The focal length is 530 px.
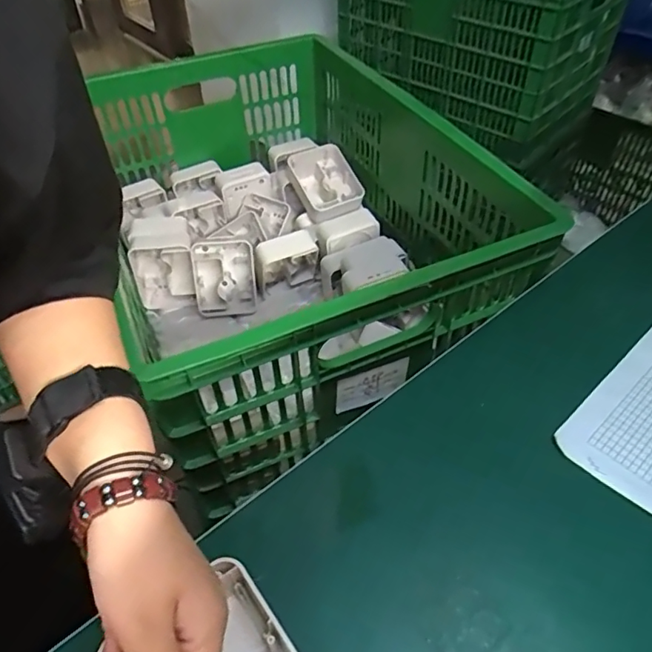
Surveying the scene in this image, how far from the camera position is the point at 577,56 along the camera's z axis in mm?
1129

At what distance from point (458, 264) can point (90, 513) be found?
0.370 metres

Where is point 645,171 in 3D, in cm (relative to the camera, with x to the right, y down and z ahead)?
(83.9, -40.5, 138.3)

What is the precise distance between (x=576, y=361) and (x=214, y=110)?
786 mm

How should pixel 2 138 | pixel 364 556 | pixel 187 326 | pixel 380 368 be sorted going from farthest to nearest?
pixel 187 326 → pixel 380 368 → pixel 364 556 → pixel 2 138

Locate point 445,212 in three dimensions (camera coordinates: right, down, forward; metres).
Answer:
(0.166, -0.158, 0.733)

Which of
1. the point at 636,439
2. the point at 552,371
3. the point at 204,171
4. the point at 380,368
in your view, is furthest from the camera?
the point at 204,171

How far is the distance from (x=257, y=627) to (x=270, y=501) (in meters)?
0.089

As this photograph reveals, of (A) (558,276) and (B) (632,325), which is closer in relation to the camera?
(B) (632,325)

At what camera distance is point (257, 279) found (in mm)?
880

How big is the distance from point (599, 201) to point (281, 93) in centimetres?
104.3

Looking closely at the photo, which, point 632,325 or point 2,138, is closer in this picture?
point 2,138

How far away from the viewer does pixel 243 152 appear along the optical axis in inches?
40.24

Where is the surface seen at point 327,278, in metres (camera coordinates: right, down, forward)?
(0.003, -0.077, 0.849)

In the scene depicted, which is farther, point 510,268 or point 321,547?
point 510,268

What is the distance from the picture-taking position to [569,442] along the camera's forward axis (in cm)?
43.7

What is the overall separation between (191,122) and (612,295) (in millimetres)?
782

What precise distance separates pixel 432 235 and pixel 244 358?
0.435m

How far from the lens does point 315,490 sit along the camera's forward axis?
16.59 inches

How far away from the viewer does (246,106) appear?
0.991 metres

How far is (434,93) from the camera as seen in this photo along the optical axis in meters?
1.486

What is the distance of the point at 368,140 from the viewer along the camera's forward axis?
2.891 ft

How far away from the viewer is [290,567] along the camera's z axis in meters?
0.380
